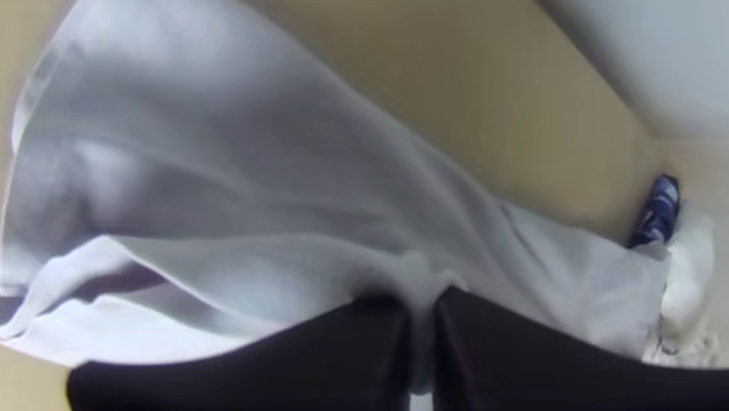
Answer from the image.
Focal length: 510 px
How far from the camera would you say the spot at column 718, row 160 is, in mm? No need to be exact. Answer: 1138 millimeters
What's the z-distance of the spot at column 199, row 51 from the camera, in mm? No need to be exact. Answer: 206 millimeters
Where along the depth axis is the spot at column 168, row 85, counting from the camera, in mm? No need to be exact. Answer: 201 millimeters
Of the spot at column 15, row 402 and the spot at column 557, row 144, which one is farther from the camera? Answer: the spot at column 557, row 144
